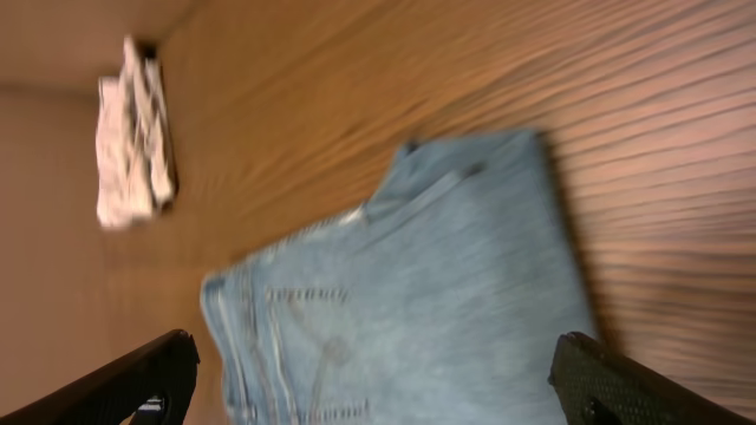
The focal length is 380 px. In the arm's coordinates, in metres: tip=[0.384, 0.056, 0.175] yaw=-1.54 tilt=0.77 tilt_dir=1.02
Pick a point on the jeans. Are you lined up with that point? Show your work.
Jeans: at (402, 308)
Spot straight below the gripper: (544, 269)
Gap right in the picture ≈ -0.094 m
Gap up in the picture ≈ -0.039 m
Picture right, in the arm's axes = (cos(yaw), sin(yaw)) = (cos(-1.54), sin(-1.54)) = (0.031, -1.000)
Picture up, in the arm's axes = (-sin(yaw), cos(yaw)) = (1.000, 0.031)
Move = gap right · picture right + gap up · picture up = -0.094 · (0.031, -1.000) + (-0.039) · (1.000, 0.031) = (-0.042, 0.093) m
Target = tip + move = (0.384, 0.056) + (-0.042, 0.093) = (0.342, 0.149) m
Length of the move = √((-0.042)² + 0.093²) = 0.102 m
Lined up (within 0.02 m)? 0.102 ≥ 0.02, so no
